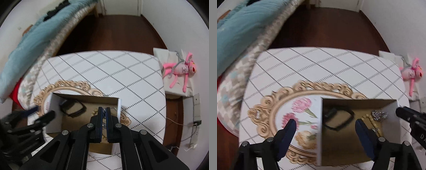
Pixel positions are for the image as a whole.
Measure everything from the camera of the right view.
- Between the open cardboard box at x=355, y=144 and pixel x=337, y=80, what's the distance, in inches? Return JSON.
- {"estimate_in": 6.8}
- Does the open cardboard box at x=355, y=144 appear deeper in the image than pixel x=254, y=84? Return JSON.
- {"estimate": false}
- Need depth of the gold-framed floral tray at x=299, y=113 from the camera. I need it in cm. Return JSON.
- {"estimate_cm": 21.8}
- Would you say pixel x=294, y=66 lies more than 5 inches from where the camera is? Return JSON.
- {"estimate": true}
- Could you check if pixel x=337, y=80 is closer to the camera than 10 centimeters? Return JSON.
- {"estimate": false}
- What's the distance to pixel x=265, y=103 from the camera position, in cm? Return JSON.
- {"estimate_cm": 22.4}
